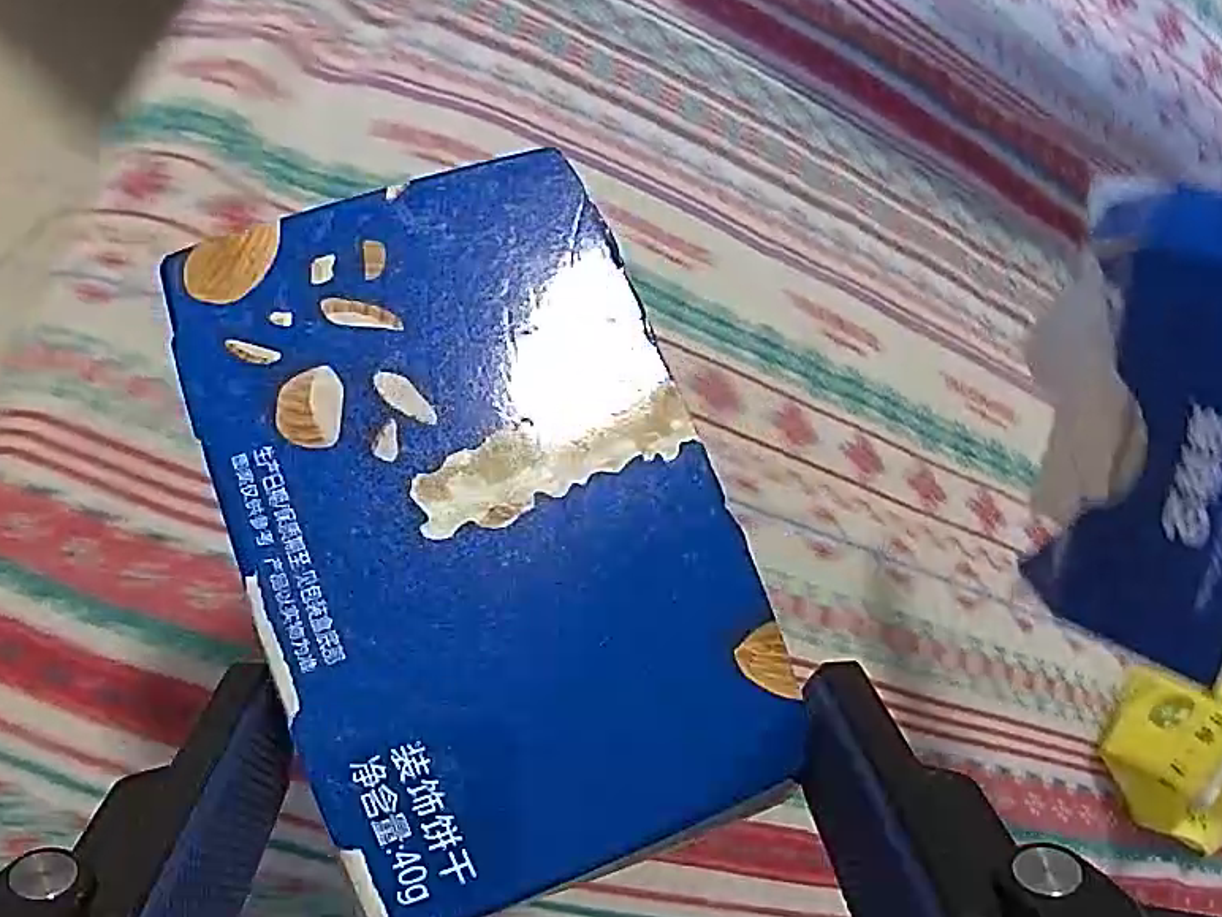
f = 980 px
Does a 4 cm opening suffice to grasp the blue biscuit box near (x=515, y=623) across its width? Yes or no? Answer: no
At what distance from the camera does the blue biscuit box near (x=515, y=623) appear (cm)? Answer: 9.7 cm.
